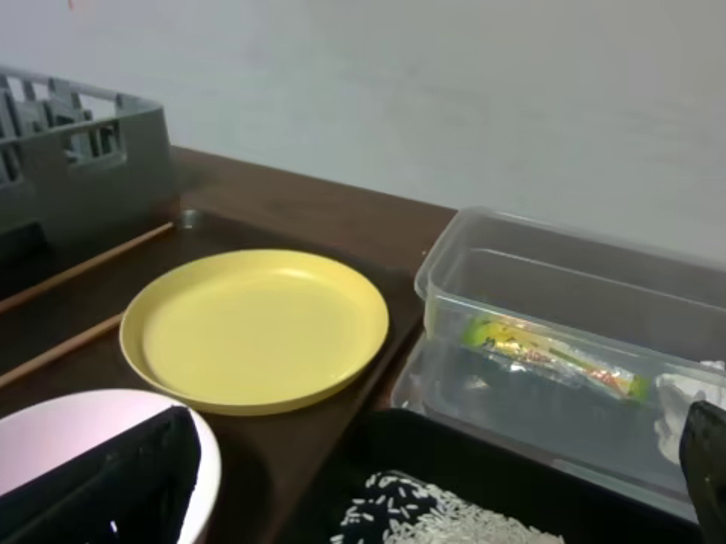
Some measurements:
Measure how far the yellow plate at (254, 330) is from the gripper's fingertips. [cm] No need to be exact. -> 31 centimeters, roughly.
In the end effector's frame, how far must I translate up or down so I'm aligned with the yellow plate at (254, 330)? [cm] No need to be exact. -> It's 12 centimeters down in the gripper's frame.
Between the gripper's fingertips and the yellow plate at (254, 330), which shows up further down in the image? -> In the image, the gripper's fingertips appear further down.
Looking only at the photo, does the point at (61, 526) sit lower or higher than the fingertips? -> In the photo, the point at (61, 526) appears lower than the fingertips.
